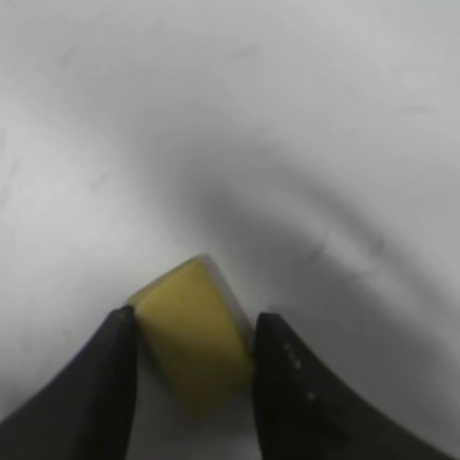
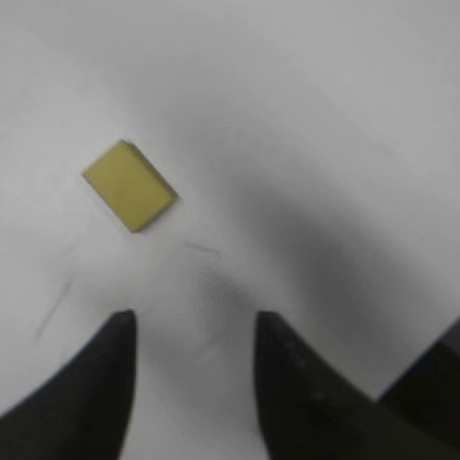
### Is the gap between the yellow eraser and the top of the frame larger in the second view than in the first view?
no

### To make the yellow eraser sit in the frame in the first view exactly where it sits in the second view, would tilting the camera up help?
no

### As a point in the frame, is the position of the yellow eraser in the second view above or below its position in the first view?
above

